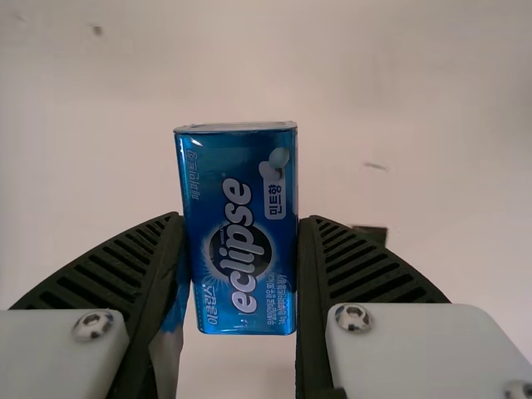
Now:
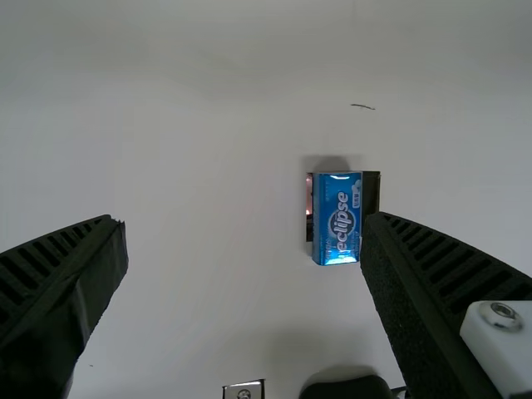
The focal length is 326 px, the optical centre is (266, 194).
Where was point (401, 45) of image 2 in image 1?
[418, 110]
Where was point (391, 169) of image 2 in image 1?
[397, 227]
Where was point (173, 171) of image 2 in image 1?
hidden
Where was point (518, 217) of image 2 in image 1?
[531, 283]
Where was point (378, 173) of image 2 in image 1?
[386, 229]
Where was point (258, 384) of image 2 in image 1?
out of view
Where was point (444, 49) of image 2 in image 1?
[463, 115]
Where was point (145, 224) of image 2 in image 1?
hidden
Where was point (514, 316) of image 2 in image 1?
on the gripper
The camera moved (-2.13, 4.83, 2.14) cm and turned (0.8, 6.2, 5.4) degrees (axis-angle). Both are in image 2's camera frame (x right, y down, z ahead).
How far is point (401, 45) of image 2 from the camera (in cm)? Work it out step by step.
Match in image 1: (418, 110)
Lens distortion: small
Corrected for the turn = (418, 110) rotated by (-0.8, -6.2, -5.4) degrees = (369, 107)
Parallax in y = 107 - 45 = 62 px
Pixels from centre = 107 - 194 = -87 px
Depth = (focal length · move down - pixels from centre · move ahead) / parallax = (326 · 4.83 - (-87) · 2.14) / 62 = (1574.58 - (-186.18)) / 62 = 1760.76 / 62 = 28.4 cm
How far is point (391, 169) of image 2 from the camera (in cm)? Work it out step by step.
Match in image 1: (397, 227)
Lens distortion: small
Corrected for the turn = (397, 227) rotated by (-0.8, -6.2, -5.4) degrees = (360, 220)
Parallax in y = 220 - 169 = 51 px
Pixels from centre = 220 - 194 = 26 px
Depth = (focal length · move down - pixels from centre · move ahead) / parallax = (326 · 4.83 - 26 · 2.14) / 51 = (1574.58 - 55.64) / 51 = 1518.94 / 51 = 29.8 cm
